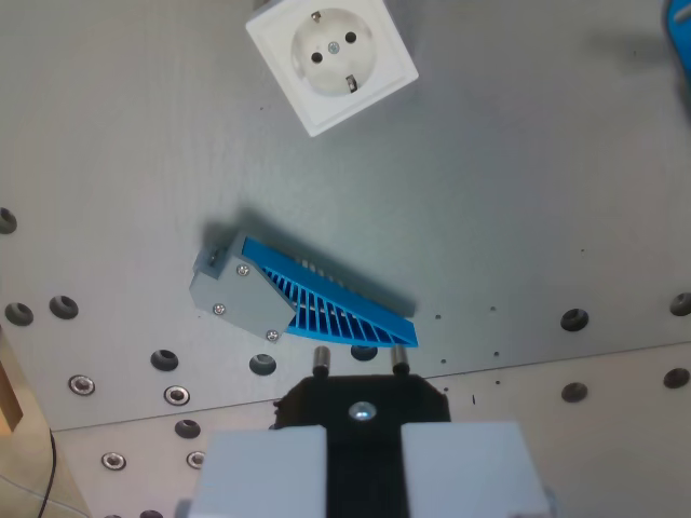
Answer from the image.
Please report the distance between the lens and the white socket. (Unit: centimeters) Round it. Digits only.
32

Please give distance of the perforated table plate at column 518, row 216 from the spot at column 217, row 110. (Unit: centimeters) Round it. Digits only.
19

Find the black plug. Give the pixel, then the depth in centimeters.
column 363, row 408, 12 cm

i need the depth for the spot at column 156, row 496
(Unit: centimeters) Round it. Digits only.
50

